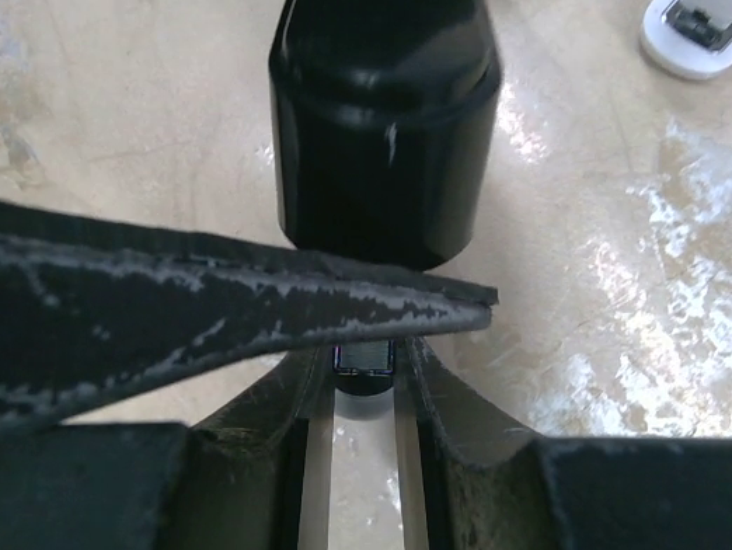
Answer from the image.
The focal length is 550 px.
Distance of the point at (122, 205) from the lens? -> 21.8 centimetres
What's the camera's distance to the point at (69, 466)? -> 3.3 centimetres
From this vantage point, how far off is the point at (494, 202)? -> 17.8 centimetres
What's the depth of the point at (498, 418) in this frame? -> 8.2 centimetres
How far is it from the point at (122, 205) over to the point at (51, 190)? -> 3.7 centimetres
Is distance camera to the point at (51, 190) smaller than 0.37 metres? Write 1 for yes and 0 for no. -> 1
